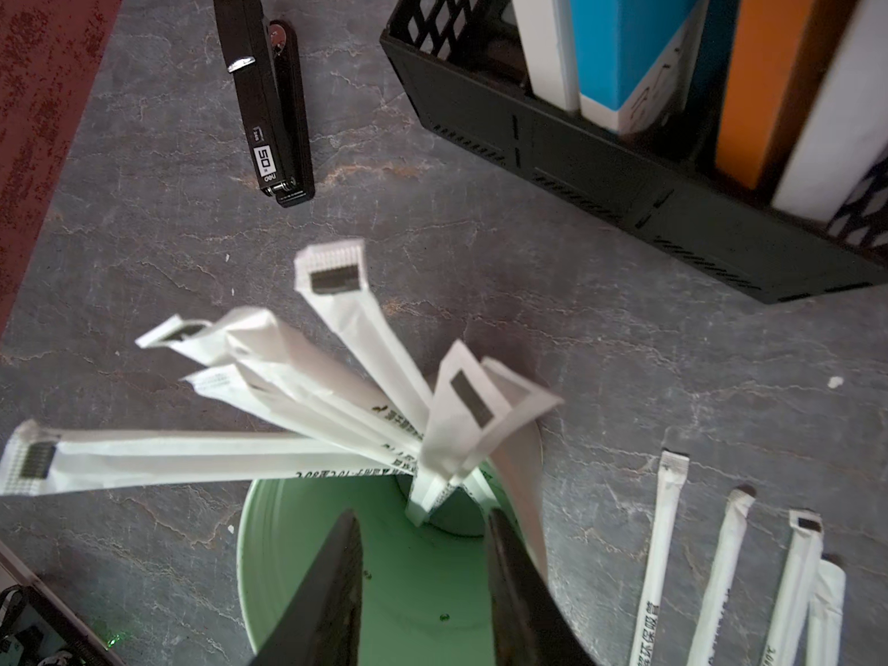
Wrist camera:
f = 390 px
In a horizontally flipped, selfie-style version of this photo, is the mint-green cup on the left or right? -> right
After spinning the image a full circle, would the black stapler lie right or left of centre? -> left
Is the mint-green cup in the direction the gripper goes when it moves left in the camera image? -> yes
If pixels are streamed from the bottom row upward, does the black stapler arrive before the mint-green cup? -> no
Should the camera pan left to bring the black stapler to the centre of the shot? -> yes
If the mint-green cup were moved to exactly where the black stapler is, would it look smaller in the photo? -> yes
